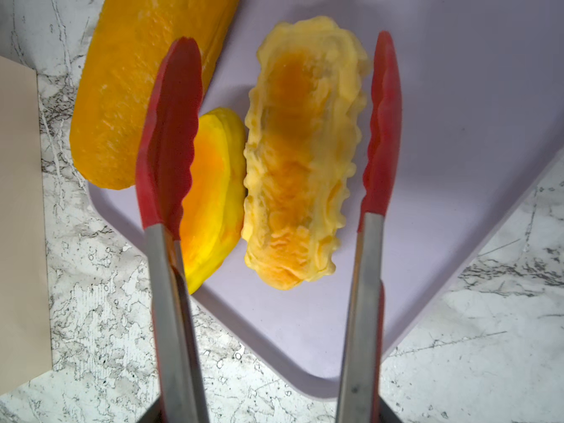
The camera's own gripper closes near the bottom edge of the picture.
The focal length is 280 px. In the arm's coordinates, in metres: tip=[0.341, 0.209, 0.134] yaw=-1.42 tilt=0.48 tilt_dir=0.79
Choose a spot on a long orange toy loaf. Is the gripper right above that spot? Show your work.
Long orange toy loaf: at (137, 28)
Spot straight below the gripper: (315, 302)
Gap right in the picture ≈ -0.094 m
Gap up in the picture ≈ 0.159 m
Picture right, in the arm's axes = (cos(yaw), sin(yaw)) = (cos(-1.42), sin(-1.42)) = (0.150, -0.989)
Picture up, in the arm's axes = (-sin(yaw), cos(yaw)) = (0.989, 0.150)
Move = gap right · picture right + gap up · picture up = -0.094 · (0.150, -0.989) + 0.159 · (0.989, 0.150) = (0.143, 0.117) m
New position = tip + move = (0.341, 0.209) + (0.143, 0.117) = (0.484, 0.326) m
Distance to move = √(0.143² + 0.117²) = 0.185 m
Lined up (within 0.02 m)? 0.185 ≥ 0.02, so no
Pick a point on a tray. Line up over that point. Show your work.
Tray: at (511, 69)
Spot straight below the gripper: (315, 302)
Gap right in the picture ≈ 0.109 m
Gap up in the picture ≈ 0.134 m
Picture right, in the arm's axes = (cos(yaw), sin(yaw)) = (cos(-1.42), sin(-1.42)) = (0.150, -0.989)
Picture up, in the arm's axes = (-sin(yaw), cos(yaw)) = (0.989, 0.150)
Move = gap right · picture right + gap up · picture up = 0.109 · (0.150, -0.989) + 0.134 · (0.989, 0.150) = (0.149, -0.088) m
New position = tip + move = (0.341, 0.209) + (0.149, -0.088) = (0.490, 0.121) m
Distance to move = √(0.149² + (-0.088)²) = 0.173 m
Lined up to begin with (within 0.02 m)? 0.173 ≥ 0.02, so no
